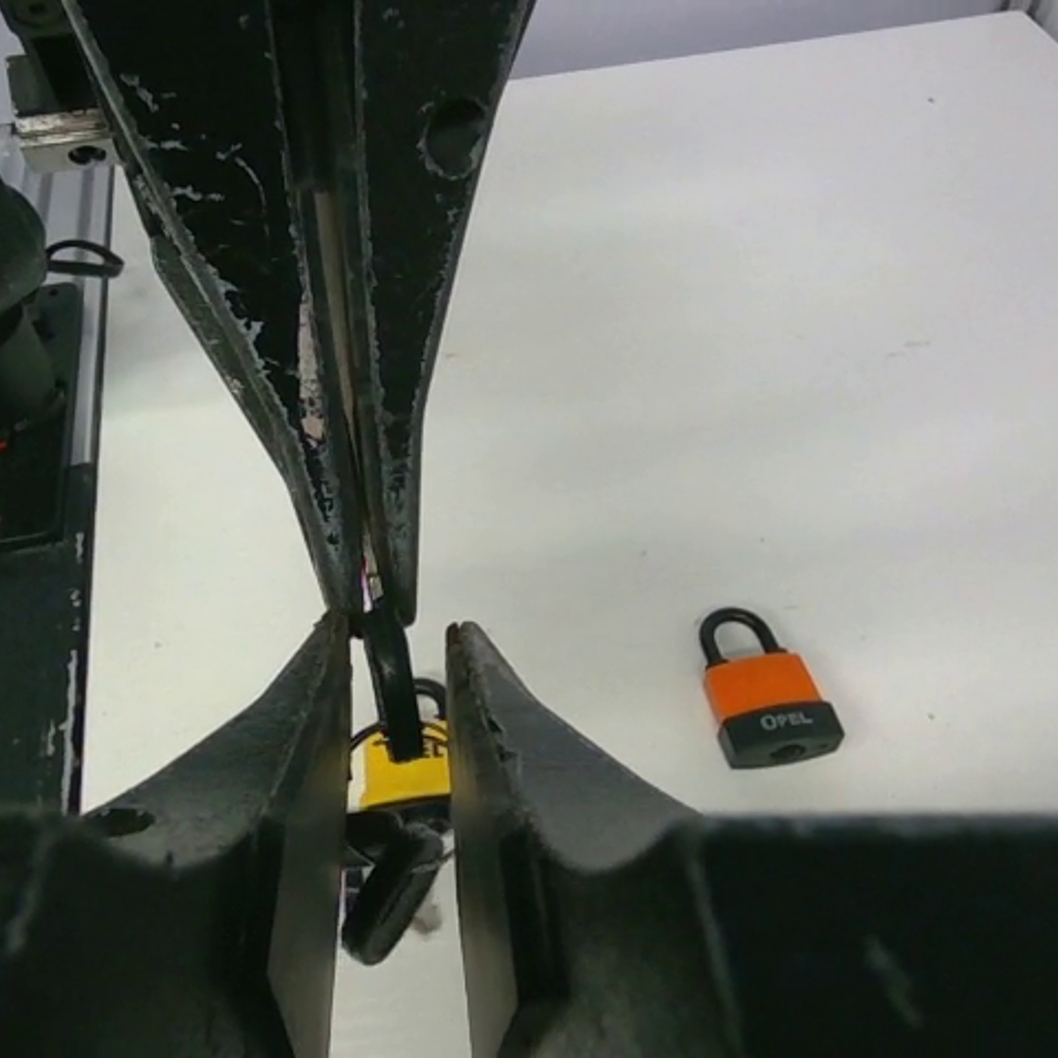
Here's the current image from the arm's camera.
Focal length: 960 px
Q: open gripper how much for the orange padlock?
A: 43 mm.
